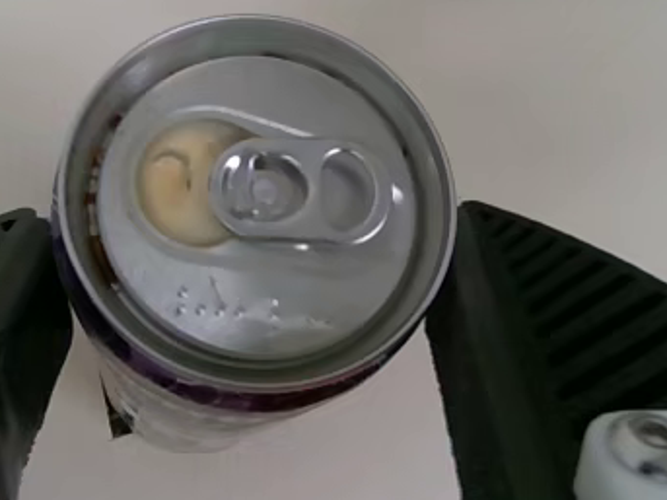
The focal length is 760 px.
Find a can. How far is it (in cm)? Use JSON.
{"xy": [255, 207], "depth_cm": 10.6}
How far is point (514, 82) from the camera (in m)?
0.31
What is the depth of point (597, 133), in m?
0.31
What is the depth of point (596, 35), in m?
0.33
